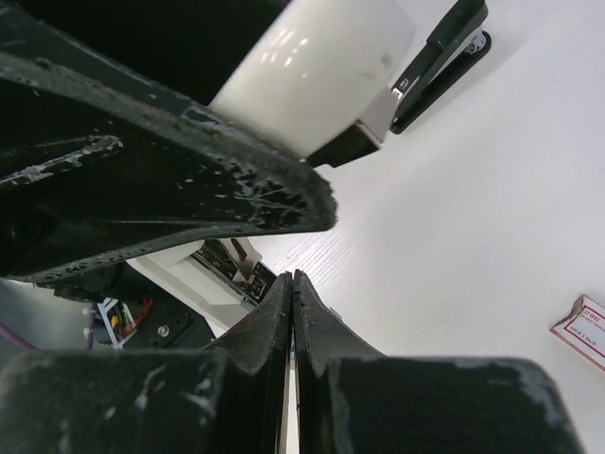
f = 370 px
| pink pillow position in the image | not in the image |
| the slim black stapler observed depth | 14.8 in |
